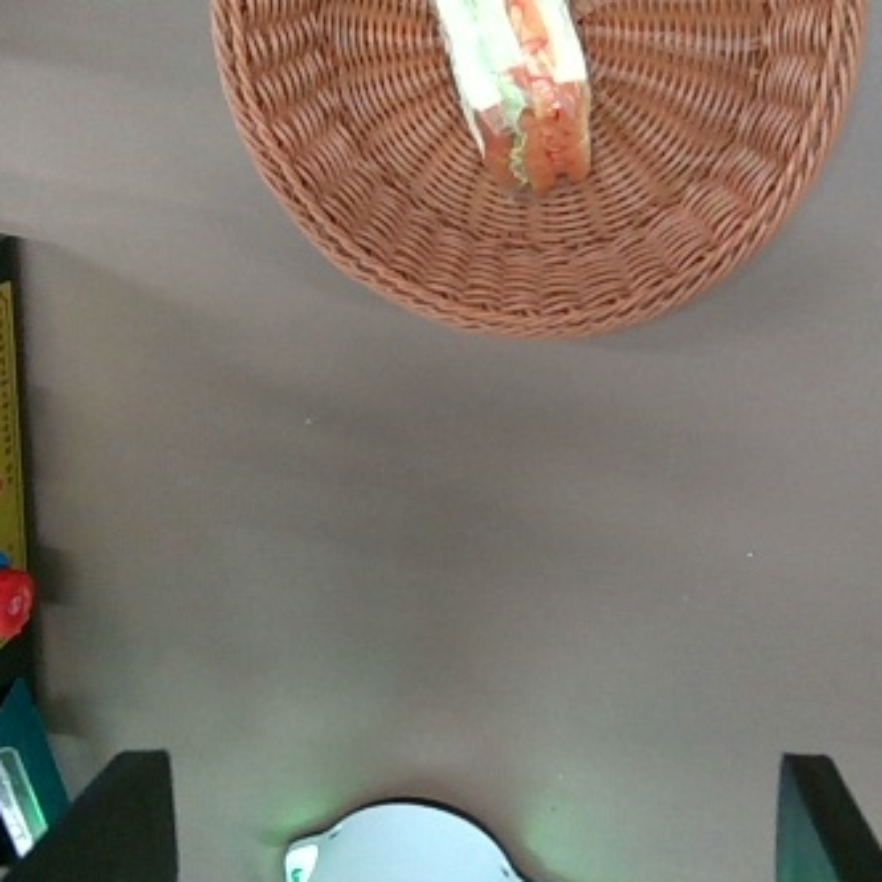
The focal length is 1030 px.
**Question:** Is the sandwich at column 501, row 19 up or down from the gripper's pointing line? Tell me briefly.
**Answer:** The gripper should go up.

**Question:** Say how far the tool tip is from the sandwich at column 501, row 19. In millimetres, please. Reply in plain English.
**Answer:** Straight-line range from the fingertips to the sandwich at column 501, row 19: 330 mm.

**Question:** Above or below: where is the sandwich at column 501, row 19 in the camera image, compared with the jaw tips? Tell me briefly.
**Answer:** In the camera image, the sandwich at column 501, row 19 is above the jaw tips.

